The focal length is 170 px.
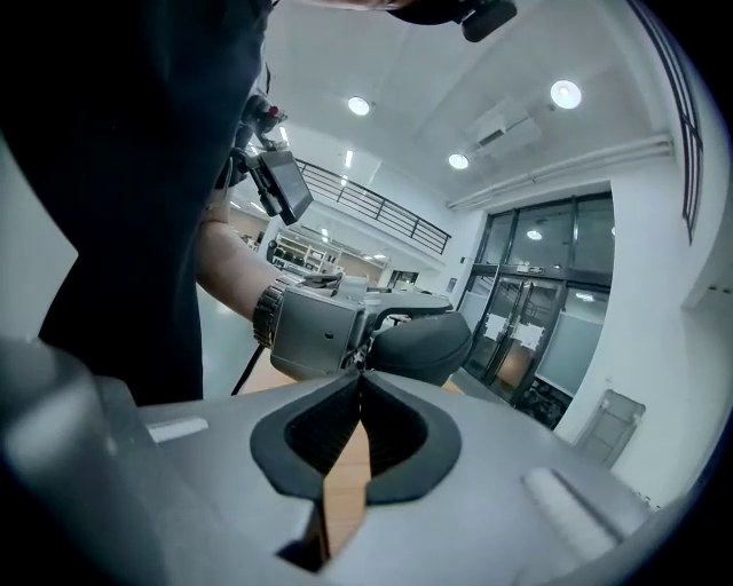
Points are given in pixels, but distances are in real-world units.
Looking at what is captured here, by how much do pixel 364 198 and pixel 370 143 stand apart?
172.6cm

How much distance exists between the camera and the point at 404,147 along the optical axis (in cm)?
396.9

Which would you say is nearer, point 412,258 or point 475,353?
point 475,353

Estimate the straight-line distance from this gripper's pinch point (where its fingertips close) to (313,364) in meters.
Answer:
0.053

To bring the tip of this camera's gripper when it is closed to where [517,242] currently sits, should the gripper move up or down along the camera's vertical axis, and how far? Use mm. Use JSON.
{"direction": "up", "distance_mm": 1130}

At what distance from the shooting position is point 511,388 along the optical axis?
7.489 feet

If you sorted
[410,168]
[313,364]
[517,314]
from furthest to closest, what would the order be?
[410,168] → [517,314] → [313,364]

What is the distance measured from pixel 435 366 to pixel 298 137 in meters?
6.935

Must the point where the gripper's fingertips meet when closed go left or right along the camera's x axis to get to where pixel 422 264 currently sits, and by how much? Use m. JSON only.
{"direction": "right", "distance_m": 1.777}

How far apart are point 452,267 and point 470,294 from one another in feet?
3.113

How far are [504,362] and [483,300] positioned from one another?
1.492 m

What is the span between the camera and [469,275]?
4189mm

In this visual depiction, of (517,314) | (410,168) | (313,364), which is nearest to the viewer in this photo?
(313,364)

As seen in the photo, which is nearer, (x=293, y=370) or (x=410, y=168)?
(x=293, y=370)

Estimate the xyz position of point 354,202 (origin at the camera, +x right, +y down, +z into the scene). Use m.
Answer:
(-0.254, -2.261, 4.251)

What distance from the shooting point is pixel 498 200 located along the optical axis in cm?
346.8

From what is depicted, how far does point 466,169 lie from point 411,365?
562.0 cm

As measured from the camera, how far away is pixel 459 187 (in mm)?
4404

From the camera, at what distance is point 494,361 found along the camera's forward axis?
2832 mm

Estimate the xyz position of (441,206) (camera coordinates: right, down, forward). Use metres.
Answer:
(2.464, -2.622, 4.981)

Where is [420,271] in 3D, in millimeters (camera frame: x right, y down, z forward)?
(1987, -591, 5915)

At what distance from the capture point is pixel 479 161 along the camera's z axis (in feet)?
10.915

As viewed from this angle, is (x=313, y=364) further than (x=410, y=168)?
No

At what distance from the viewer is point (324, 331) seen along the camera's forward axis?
14.0 centimetres

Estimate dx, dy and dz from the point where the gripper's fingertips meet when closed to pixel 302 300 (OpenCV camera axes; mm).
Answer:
(-46, -43, 38)

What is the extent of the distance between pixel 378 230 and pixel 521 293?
366.1 cm

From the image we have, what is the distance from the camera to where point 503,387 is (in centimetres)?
243.4
